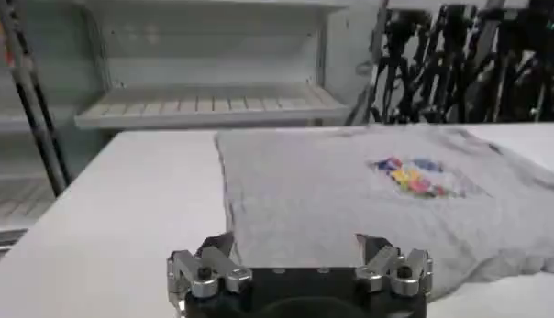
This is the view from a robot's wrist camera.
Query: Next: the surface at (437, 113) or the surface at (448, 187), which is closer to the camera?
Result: The surface at (448, 187)
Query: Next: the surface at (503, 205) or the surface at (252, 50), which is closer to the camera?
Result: The surface at (503, 205)
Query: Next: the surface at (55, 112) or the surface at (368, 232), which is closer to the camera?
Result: The surface at (368, 232)
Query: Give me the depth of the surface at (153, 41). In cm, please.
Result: About 121.7 cm
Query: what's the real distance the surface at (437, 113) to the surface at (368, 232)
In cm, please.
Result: About 116.1 cm
